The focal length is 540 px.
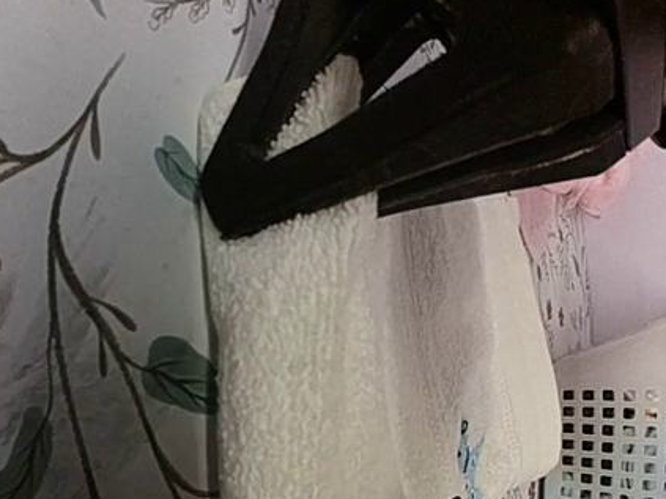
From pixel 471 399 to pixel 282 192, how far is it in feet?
0.39

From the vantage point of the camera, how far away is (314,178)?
92mm

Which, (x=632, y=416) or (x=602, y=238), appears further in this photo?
(x=602, y=238)

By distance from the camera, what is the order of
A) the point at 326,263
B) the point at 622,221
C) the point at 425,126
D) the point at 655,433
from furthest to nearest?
the point at 622,221 > the point at 655,433 > the point at 326,263 > the point at 425,126

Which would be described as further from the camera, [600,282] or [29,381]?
[600,282]

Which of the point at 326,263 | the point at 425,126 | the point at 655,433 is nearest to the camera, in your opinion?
the point at 425,126

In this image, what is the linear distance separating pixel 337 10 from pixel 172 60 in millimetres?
43

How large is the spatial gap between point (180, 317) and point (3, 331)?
0.04 meters

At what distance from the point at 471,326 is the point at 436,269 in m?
0.03

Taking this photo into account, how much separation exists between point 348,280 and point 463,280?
93 mm

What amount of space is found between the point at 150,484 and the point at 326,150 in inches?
2.91

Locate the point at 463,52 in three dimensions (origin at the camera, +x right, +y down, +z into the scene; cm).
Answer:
(1.8, -2.7, 7.0)

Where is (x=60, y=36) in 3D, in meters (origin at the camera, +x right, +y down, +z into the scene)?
(-0.054, -0.043, 0.092)

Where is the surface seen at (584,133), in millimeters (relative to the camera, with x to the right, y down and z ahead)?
(45, -21, 87)

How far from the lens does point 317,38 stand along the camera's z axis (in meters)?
0.10

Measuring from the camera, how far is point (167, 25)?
0.12 m

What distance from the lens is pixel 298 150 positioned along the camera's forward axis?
0.09 meters

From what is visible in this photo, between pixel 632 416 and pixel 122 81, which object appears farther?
pixel 632 416

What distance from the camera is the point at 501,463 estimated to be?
18.6 cm

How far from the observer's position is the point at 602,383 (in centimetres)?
28.5

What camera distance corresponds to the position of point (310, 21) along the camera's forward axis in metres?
0.10

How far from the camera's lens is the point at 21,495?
7.5 cm

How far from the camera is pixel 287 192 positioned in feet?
0.31
